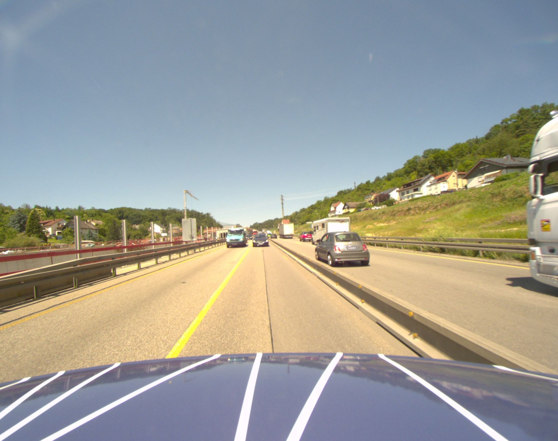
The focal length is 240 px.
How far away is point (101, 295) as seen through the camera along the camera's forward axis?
21.0 ft

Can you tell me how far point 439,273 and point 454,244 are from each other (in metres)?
5.51

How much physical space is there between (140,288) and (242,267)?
4.87 metres

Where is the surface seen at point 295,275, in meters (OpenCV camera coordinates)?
(0.58, 2.10, 8.96)

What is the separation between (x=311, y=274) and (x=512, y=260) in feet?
27.9

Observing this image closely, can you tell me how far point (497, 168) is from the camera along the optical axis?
69.3 metres

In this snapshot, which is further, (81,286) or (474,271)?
(474,271)

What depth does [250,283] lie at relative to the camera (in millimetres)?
7581

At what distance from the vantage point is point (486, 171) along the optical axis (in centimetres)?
7175

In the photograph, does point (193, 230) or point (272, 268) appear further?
point (193, 230)

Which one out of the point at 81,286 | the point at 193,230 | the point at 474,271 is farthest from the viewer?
the point at 193,230

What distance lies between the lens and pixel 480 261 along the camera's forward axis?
443 inches

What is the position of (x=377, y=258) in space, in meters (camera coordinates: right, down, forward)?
(3.32, 1.32, 8.38)

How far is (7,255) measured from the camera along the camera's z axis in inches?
1055

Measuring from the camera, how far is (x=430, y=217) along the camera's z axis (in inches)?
1888

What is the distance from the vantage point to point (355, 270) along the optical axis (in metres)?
8.34

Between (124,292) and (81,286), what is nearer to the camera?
(124,292)

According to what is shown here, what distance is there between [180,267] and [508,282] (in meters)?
12.7

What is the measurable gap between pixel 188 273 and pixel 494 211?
36.2 metres

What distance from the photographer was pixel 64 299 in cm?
604

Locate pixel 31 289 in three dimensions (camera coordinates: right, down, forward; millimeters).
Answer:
(-6147, 1705, 5254)

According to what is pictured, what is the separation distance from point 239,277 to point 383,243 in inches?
578

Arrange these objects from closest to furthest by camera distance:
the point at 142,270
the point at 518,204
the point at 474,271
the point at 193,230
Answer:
the point at 474,271 → the point at 142,270 → the point at 193,230 → the point at 518,204
